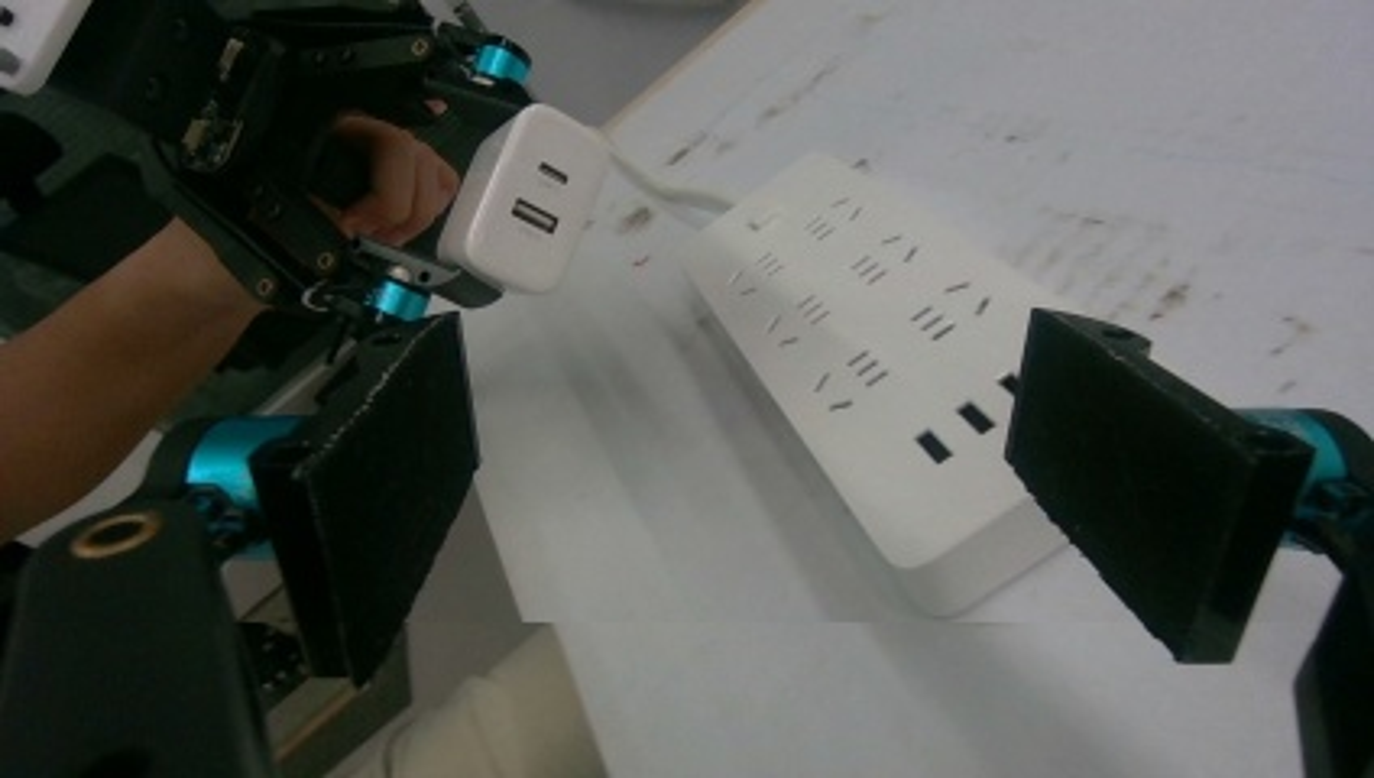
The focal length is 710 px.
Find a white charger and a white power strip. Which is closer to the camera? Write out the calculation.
White charger: at (536, 170), depth: about 18.1 cm
White power strip: at (876, 316), depth: about 24.2 cm
Compare the depths: 18.1 < 24.2
Closer: white charger
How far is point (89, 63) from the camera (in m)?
0.189
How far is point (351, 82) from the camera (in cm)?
21.8
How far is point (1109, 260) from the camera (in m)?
0.243
